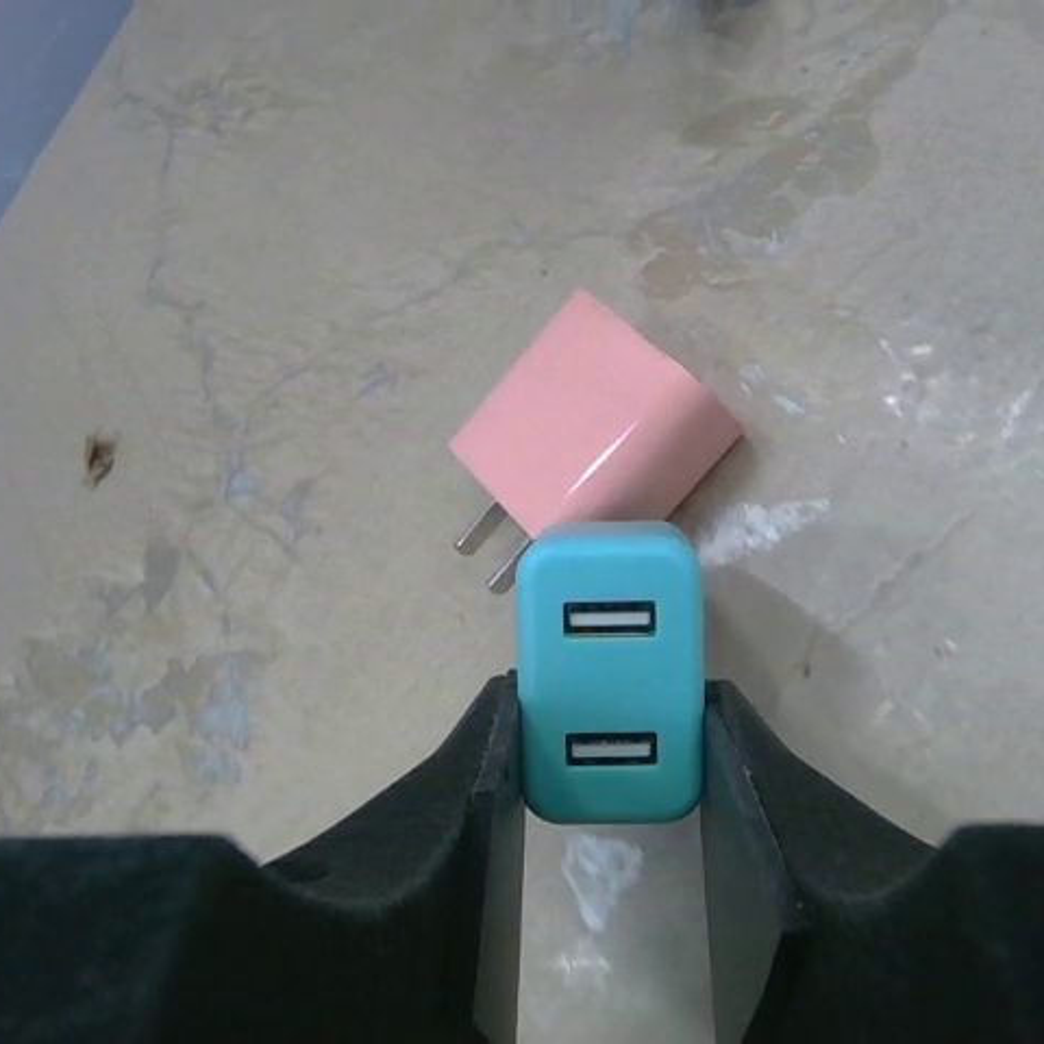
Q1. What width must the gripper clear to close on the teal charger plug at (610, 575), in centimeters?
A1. about 2.5 cm

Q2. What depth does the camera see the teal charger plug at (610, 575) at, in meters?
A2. about 0.127 m

